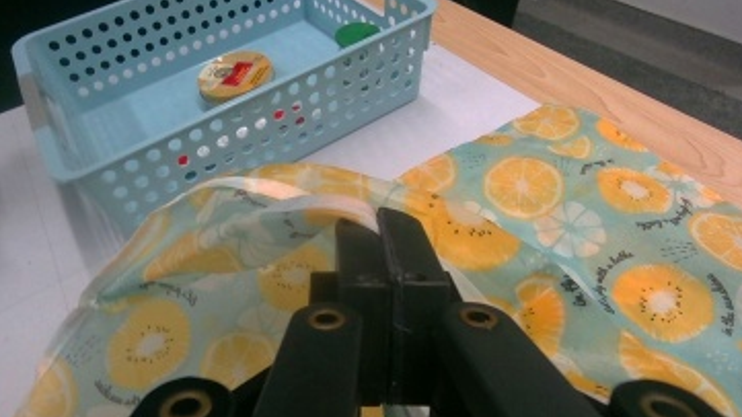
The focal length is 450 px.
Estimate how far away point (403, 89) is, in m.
0.374
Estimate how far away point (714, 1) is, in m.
1.269
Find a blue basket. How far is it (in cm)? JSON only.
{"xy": [208, 13], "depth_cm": 44.4}
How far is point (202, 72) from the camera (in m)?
0.415
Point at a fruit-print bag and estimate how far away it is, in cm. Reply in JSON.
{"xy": [621, 261], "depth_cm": 27.0}
